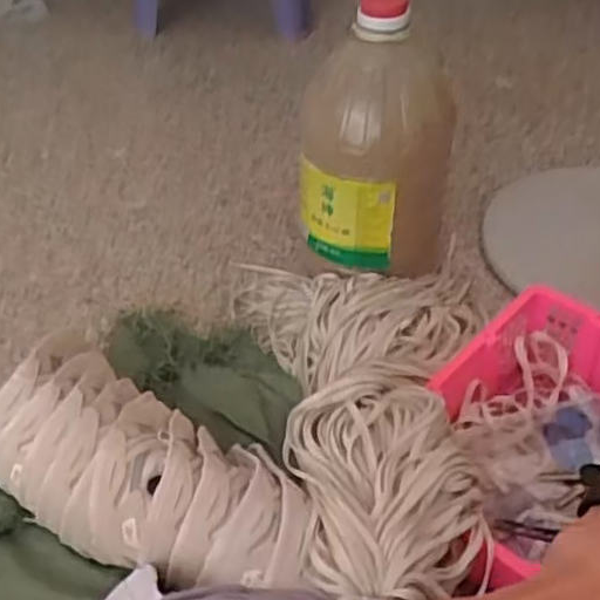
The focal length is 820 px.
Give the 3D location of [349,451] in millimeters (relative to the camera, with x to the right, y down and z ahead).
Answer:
(49, 151, 826)

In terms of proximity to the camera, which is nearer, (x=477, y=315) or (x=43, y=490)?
(x=43, y=490)

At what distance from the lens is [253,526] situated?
2.572 feet

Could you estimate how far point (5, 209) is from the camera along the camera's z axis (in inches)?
50.23

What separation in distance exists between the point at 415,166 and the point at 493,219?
0.317m

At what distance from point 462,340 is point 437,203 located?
330 mm

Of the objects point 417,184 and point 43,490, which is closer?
point 43,490

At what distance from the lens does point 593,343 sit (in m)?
1.102

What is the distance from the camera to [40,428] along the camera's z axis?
848mm

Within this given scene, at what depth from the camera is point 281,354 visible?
1.127 meters

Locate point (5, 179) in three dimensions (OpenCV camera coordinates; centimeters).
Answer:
(-49.0, -20.0, 133.1)

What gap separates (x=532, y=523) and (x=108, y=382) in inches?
19.94

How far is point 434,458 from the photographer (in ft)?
2.697

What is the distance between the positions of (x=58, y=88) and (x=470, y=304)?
2.671ft

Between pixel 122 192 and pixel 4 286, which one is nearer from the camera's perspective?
pixel 4 286

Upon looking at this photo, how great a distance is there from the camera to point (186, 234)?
1304 mm

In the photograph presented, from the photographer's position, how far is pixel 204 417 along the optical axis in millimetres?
994

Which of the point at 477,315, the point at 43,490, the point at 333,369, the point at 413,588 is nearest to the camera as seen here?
the point at 413,588

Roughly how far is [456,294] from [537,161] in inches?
23.62

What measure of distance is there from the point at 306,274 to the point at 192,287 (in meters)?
0.175

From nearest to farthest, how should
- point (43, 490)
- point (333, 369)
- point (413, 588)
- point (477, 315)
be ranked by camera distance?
1. point (413, 588)
2. point (43, 490)
3. point (333, 369)
4. point (477, 315)

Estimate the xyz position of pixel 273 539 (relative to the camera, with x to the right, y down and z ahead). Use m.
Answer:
(-0.025, 0.226, 0.783)

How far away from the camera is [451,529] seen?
79.9 centimetres
